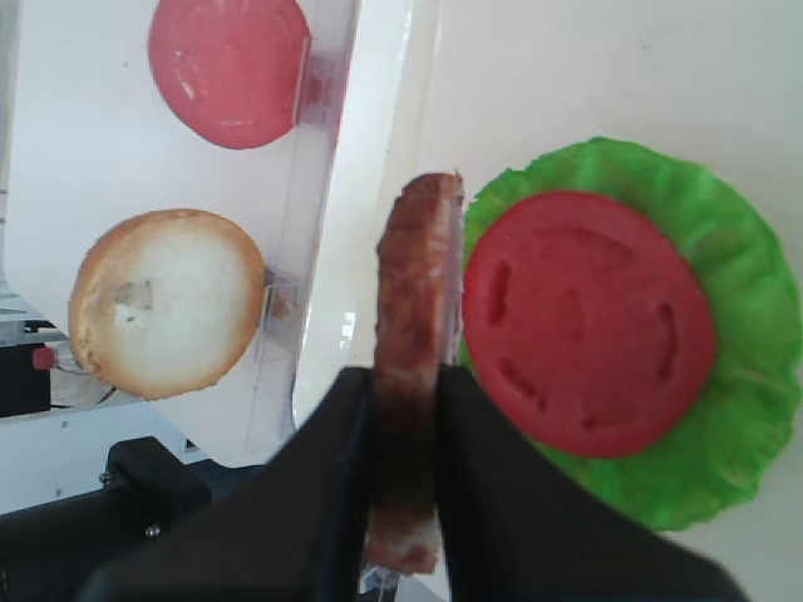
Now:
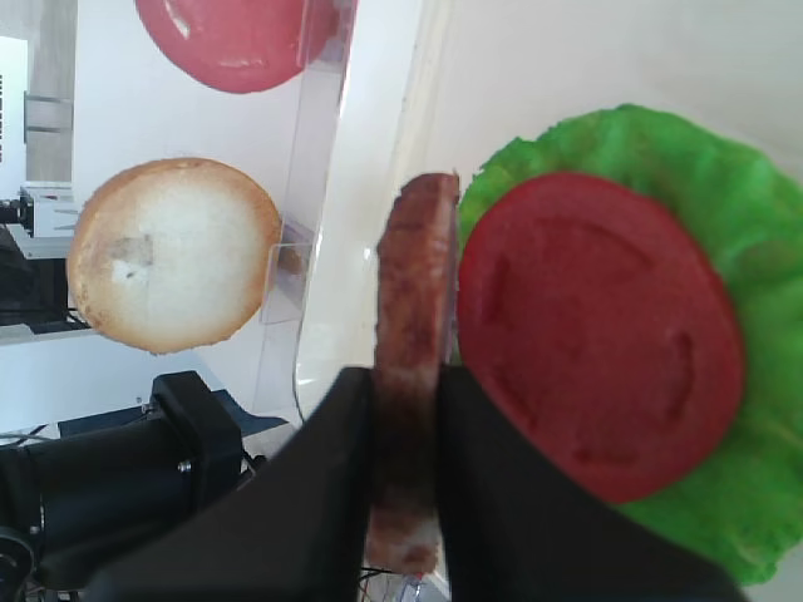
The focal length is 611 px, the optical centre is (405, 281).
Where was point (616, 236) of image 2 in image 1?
[602, 236]
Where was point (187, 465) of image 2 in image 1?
[156, 529]
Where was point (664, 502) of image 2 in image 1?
[660, 450]
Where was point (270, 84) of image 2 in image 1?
[263, 141]
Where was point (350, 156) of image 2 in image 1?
[343, 200]
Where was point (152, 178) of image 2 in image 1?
[153, 227]
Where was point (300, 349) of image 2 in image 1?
[296, 382]
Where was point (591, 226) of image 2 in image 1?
[580, 230]
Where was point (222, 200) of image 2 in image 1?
[215, 247]
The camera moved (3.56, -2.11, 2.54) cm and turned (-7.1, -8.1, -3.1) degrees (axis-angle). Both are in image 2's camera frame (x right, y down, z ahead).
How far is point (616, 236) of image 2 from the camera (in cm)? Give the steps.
Match in image 1: (602, 236)
Lens distortion: small
With the camera's turn undone = (602, 236) rotated by (7.1, 8.1, 3.1) degrees = (711, 168)
Shift in x = 711 - 616 = 95 px
Pixels from centre = 711 - 405 = 306 px
Depth = (focal length * move right - pixels from centre * move ahead) / shift = (611 * 3.56 - 306 * 2.54) / 95 = (2175.16 - 777.24) / 95 = 1397.92 / 95 = 14.7 cm
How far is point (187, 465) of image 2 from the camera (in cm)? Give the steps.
Match in image 1: (156, 529)
Lens distortion: small
With the camera's turn undone = (156, 529) rotated by (7.1, 8.1, 3.1) degrees = (250, 425)
Shift in x = 250 - 187 = 63 px
Pixels from centre = 250 - 405 = -155 px
Depth = (focal length * move right - pixels from centre * move ahead) / shift = (611 * 3.56 - (-155) * 2.54) / 63 = (2175.16 - (-393.7)) / 63 = 2568.86 / 63 = 40.8 cm
